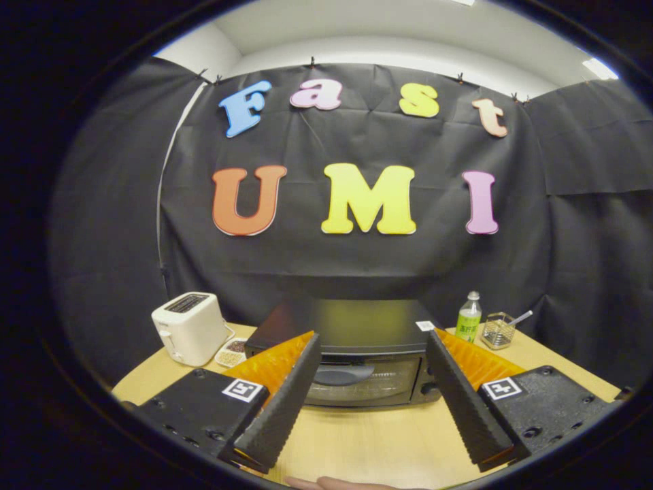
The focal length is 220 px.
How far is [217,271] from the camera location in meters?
0.778

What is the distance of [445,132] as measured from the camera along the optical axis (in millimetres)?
727

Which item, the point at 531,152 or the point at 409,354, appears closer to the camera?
the point at 409,354

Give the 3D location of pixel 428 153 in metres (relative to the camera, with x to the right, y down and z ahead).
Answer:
(0.391, -0.433, 0.742)

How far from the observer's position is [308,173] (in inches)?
30.92

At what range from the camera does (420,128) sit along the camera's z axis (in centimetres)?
74.0

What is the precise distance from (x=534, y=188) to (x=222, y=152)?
1.429 m

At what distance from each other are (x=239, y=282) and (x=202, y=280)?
182mm

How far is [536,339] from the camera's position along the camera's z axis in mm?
602

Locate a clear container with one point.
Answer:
[497, 331]

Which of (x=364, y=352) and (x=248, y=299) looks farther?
(x=248, y=299)

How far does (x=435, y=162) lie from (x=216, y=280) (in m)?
1.011

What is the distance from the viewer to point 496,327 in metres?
0.434

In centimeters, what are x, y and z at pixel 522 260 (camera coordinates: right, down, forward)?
(82.0, 7.7, 65.3)

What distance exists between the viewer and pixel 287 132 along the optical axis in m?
0.787

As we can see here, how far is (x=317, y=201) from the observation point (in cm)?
77.8

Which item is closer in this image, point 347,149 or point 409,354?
point 409,354

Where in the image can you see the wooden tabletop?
(369,439)

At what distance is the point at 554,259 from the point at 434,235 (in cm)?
65.6
